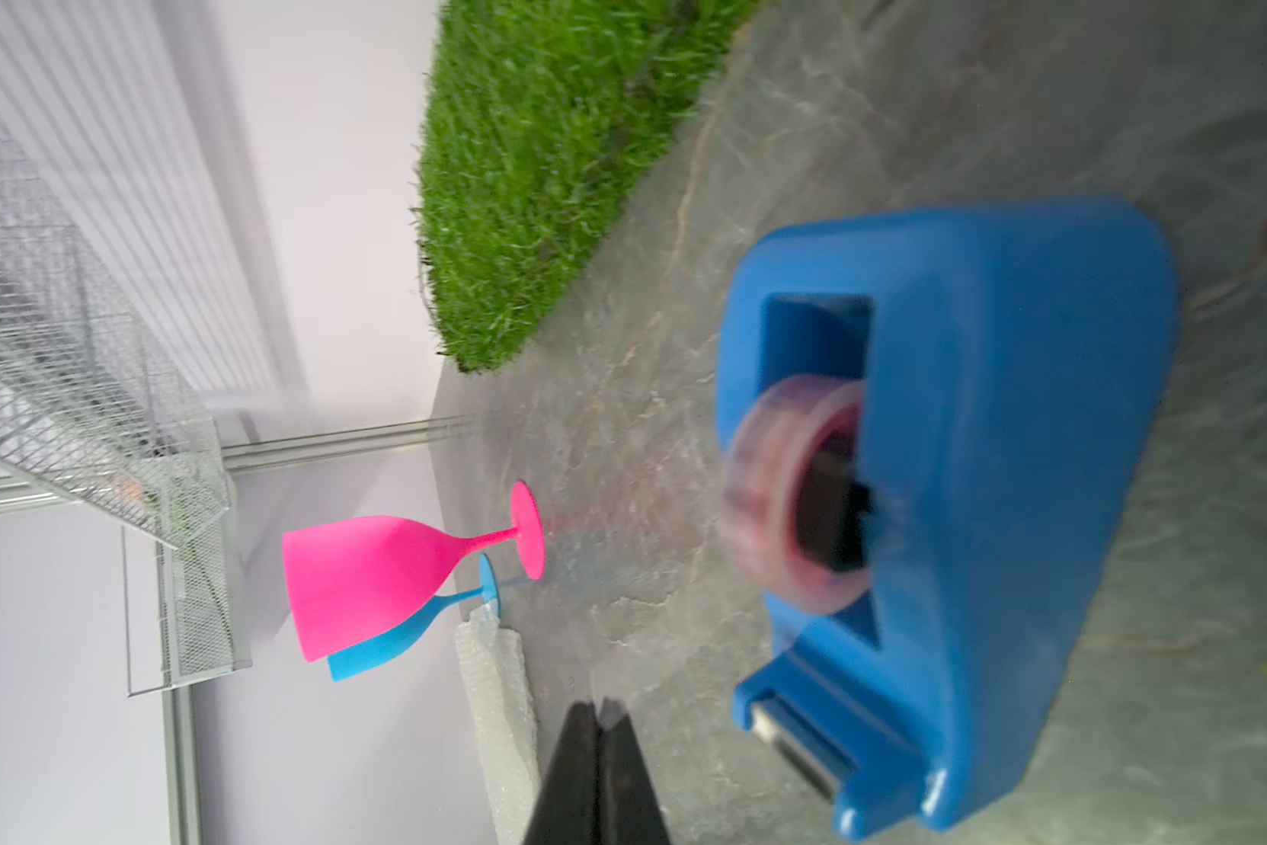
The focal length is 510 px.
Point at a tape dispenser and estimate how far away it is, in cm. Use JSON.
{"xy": [963, 490], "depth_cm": 7.4}
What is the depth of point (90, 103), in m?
0.312
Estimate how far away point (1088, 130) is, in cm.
8.8
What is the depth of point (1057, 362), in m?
0.072
